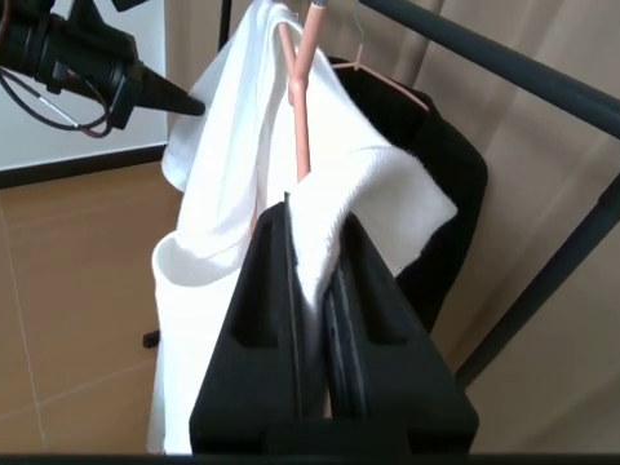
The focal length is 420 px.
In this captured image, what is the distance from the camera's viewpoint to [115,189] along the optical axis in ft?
5.954

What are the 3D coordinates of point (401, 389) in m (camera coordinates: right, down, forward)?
(0.017, 0.029, 0.077)

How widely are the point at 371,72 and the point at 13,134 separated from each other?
1.681 meters

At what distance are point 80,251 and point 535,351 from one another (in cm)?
148.5

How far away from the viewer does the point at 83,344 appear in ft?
4.076

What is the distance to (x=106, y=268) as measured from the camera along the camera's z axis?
4.859 feet

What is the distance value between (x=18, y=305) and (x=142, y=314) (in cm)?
40.2

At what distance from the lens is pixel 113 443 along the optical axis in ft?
3.473

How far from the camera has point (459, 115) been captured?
0.692 metres

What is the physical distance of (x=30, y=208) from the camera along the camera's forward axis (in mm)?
1606

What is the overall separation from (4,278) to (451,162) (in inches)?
58.61

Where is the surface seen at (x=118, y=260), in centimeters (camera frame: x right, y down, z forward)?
(-73.0, 10.7, 152.0)

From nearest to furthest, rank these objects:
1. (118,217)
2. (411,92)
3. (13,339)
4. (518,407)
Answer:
(411,92) < (518,407) < (13,339) < (118,217)

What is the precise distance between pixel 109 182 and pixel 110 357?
0.915 meters

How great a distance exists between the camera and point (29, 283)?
4.430 ft

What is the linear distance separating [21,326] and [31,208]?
1.947ft

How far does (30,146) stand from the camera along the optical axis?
5.454 ft

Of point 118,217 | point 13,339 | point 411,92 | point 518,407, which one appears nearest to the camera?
point 411,92

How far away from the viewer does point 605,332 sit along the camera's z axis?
0.617 m

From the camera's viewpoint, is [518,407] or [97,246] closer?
[518,407]

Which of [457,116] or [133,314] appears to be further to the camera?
[133,314]

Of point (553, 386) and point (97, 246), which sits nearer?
point (553, 386)

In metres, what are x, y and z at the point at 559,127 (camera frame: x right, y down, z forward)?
(0.338, -0.143, 0.585)
